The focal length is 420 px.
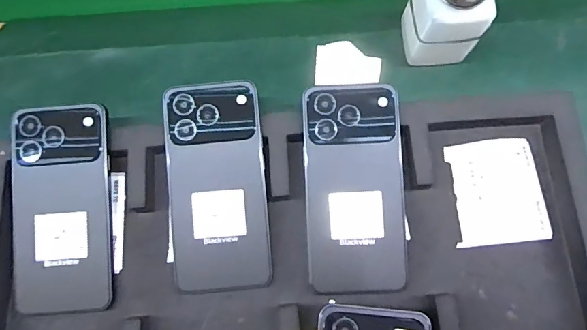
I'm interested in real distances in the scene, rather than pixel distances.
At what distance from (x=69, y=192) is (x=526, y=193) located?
1.202 feet

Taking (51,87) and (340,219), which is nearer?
(340,219)

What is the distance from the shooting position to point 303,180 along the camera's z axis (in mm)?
330

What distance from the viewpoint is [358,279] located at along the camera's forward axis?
0.323 metres

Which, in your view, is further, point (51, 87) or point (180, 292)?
point (51, 87)

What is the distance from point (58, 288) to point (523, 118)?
39.4cm

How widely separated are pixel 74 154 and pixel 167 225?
0.302 feet

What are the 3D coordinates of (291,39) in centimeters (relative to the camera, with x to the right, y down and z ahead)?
(-0.2, -12.0, 40.1)

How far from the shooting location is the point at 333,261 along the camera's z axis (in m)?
0.324

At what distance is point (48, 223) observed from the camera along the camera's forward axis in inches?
12.73

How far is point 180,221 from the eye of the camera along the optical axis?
0.326 meters

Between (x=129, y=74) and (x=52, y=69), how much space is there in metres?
0.073

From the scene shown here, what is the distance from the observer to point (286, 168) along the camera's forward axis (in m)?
0.334

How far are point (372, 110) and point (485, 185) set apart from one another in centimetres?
11.2

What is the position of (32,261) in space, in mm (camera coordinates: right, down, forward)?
(-202, 74, 324)

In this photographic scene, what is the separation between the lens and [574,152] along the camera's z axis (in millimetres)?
325

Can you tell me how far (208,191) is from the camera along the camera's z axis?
33.0cm

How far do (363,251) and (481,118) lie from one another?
14.7cm

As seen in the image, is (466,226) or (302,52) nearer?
(466,226)

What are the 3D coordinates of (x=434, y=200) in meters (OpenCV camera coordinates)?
(0.116, 0.029, 0.345)

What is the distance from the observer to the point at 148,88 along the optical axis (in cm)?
39.4
